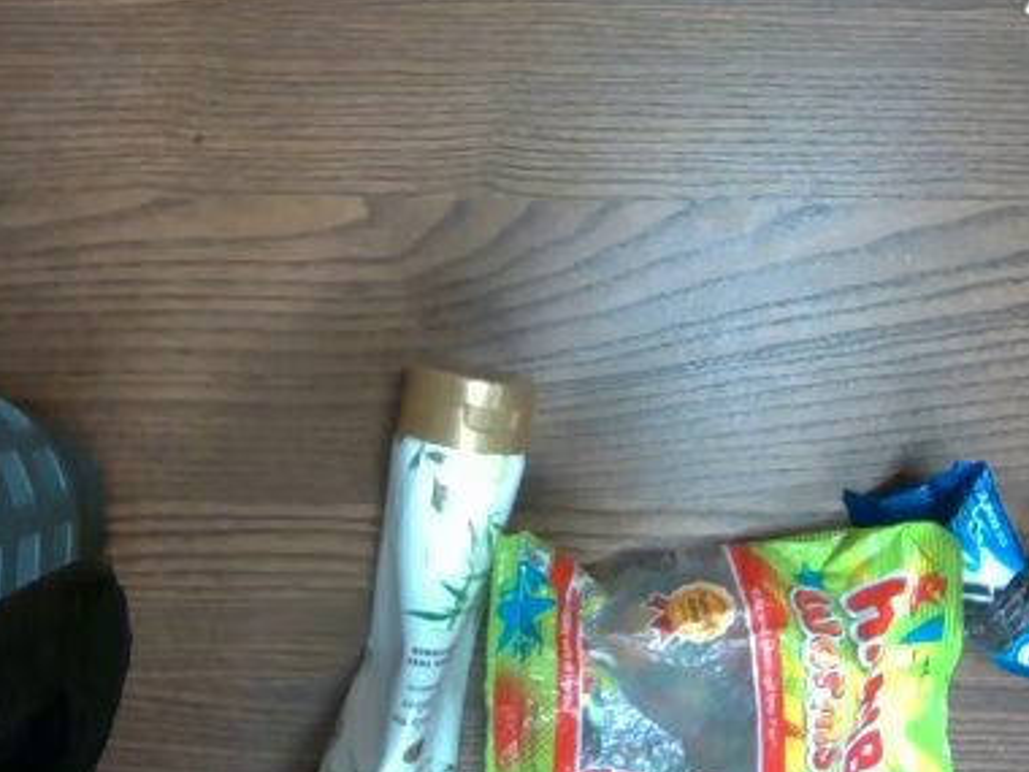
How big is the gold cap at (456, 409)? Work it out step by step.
Physical size: about 4.7 cm
Endpoints: (401, 402), (533, 419)
Apparent size = sqrt((533 - 401)^2 + (419 - 402)^2) = 133 px
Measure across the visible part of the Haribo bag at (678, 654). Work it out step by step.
Physical size: about 17.3 cm
Endpoints: (488, 654), (957, 654)
Apparent size = 957 - 488 = 469 px
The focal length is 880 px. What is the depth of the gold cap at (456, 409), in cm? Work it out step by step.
Distance = focal length * physical size / apparent size = 880 * 4.7 / 133 = 31.1 cm
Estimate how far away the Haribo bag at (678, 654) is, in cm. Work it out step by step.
Distance = focal length * physical size / apparent size = 880 * 17.3 / 469 = 32.5 cm
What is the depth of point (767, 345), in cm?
35.4
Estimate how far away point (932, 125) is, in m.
0.36
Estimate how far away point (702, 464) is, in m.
0.35
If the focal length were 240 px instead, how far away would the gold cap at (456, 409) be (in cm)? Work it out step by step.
Distance = focal length * physical size / apparent size = 240 * 4.7 / 133 = 8.5 cm
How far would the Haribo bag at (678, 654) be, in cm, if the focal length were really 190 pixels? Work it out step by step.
Distance = focal length * physical size / apparent size = 190 * 17.3 / 469 = 7.0 cm
